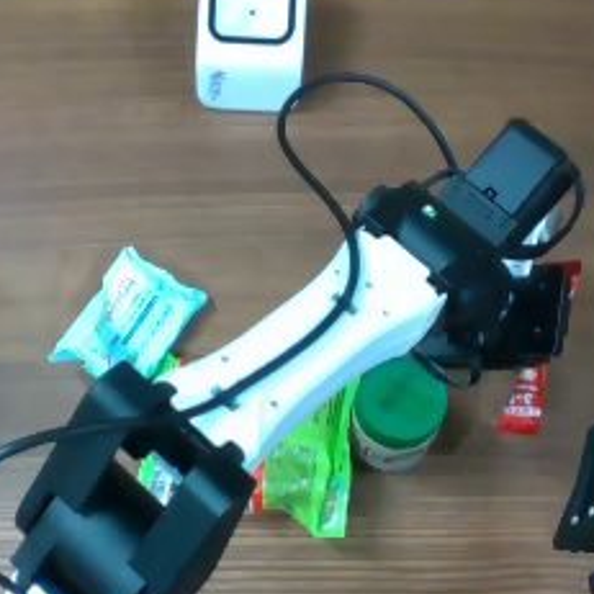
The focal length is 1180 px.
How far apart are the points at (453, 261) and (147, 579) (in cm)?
24.5
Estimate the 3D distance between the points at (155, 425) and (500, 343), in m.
0.323
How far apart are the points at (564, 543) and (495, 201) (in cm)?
21.2
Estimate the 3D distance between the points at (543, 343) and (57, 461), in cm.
37.5
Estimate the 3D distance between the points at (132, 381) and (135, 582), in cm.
9.8
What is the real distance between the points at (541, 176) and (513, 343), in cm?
14.3
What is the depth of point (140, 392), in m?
0.552
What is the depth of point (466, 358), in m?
0.827
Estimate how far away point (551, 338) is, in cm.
78.6
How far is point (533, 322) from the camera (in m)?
0.797
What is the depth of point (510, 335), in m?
0.793
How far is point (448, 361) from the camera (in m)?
0.843
